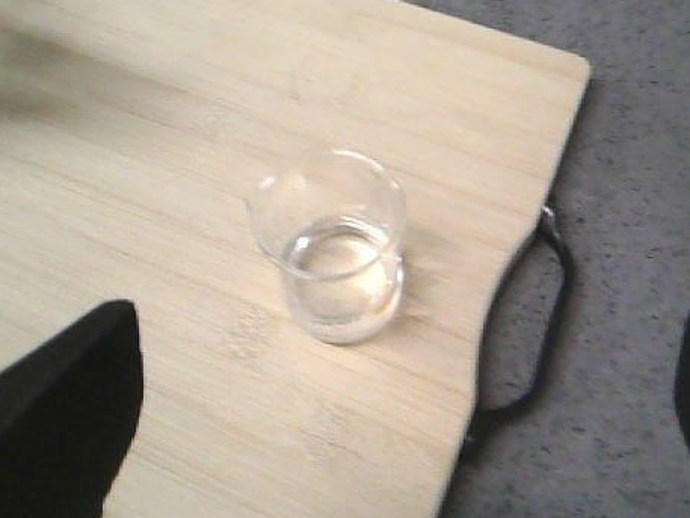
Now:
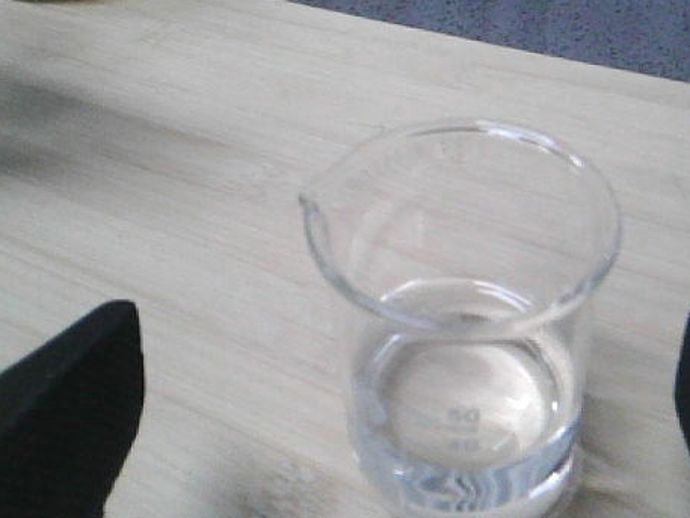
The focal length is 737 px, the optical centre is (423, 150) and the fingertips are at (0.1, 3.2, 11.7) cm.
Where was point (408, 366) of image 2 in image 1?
[312, 256]
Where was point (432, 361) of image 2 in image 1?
[325, 252]
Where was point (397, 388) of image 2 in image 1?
[307, 269]
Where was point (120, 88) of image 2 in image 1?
[94, 36]
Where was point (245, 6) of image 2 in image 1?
out of view
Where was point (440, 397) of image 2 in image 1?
[329, 273]
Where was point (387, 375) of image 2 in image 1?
[301, 262]
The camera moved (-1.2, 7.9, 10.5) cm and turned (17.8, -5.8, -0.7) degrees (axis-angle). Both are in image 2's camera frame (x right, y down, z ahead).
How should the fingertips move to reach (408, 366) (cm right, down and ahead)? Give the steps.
In image 1: (312, 256)
Lens distortion: small
Corrected for the turn = (312, 256) rotated by (-17.8, 5.8, 0.7) degrees = (378, 506)
Parallax in y = 506 − 366 = 140 px
Pixels from centre = 506 − 150 = 356 px
Depth = (focal length × move down − pixels from centre × move ahead) / parallax = (737 × 7.9 − 356 × 10.5) / 140 = (5822.3 − 3738) / 140 = 2084.3 / 140 = 14.9 cm
Right of the camera = (x − centre x) × depth / focal length = (408 − 423) × 14.9 / 737 = -0.3 cm
Down from the camera = (y − centre y) × depth / focal length = (366 − 150) × 14.9 / 737 = 4.4 cm
Offset = (right, down, depth) − fingertips = (-0.3, 4.4, 14.9) − (0.1, 3.2, 11.7) = (-0.4, 1.2, 3.2) cm
Between the fingers? no
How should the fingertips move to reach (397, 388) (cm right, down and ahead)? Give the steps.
In image 1: (307, 269)
Lens distortion: small
Corrected for the turn = (307, 269) rotated by (-17.8, 5.8, 0.7) degrees = (372, 521)
Parallax in y = 521 − 388 = 133 px
Pixels from centre = 521 − 150 = 371 px
Depth = (focal length × move down − pixels from centre × move ahead) / parallax = (737 × 7.9 − 371 × 10.5) / 133 = (5822.3 − 3895.5) / 133 = 1926.8 / 133 = 14.5 cm
Right of the camera = (x − centre x) × depth / focal length = (397 − 423) × 14.5 / 737 = -0.5 cm
Down from the camera = (y − centre y) × depth / focal length = (388 − 150) × 14.5 / 737 = 4.7 cm
Offset = (right, down, depth) − fingertips = (-0.5, 4.7, 14.5) − (0.1, 3.2, 11.7) = (-0.6, 1.5, 2.8) cm
Between the fingers? no
